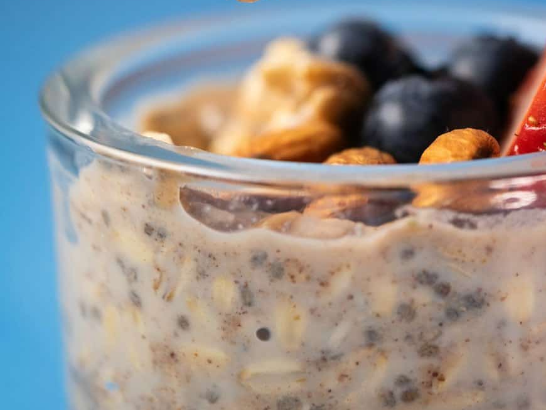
[request] Find the distance between the blueberry located at (423, 114) and the camera. Tell me briefly.
[reply] Roughly 0.220m.
[request] Is the almond located at (294, 143) less than 0.3m out from the lens? Yes or no?
[reply] Yes
[request] What's the camera's distance to the spot at (241, 295)? Tell me briefly.
[reply] Looks like 0.189m.
[request] Find the distance between the nut topping located at (460, 147) and the camera. Answer in a sentence.
[reply] It's about 0.199m away.
[request] Where along the depth axis is the spot at (207, 240), counting from the camera? Tell me briefly.
[reply] About 0.190m from the camera.
[request] Can you tell me which is farther away, the spot at (407, 14) or the spot at (256, 274)? Answer in a sentence.
[reply] The spot at (407, 14) is further away.
[request] Please compute the straight-line distance between the blueberry located at (423, 114) and the spot at (256, 274). Tell me briefly.
[reply] Estimated: 0.041m.
